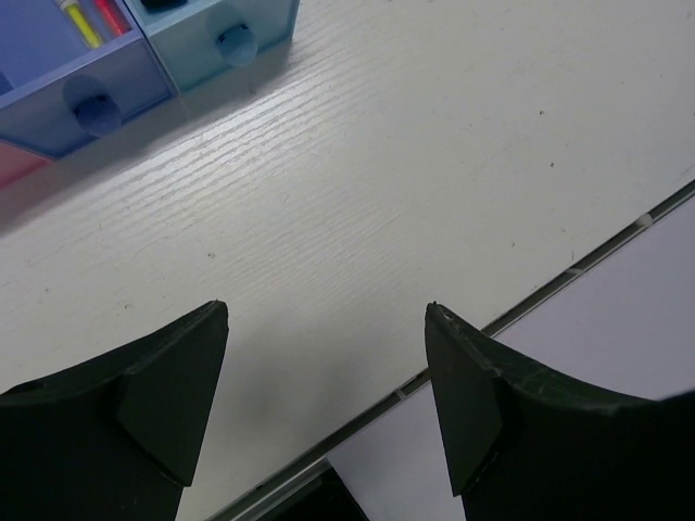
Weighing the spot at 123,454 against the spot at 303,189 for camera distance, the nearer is the spot at 123,454.
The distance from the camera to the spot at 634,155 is 295 millimetres.
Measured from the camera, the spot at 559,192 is 286 millimetres away.
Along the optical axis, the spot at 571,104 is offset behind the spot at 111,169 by 51 millimetres.
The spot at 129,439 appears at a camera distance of 83 millimetres.
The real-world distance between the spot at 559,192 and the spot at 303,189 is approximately 173 millimetres.
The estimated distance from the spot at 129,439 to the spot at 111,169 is 193 millimetres.
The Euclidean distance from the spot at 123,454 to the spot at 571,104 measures 317 millimetres.
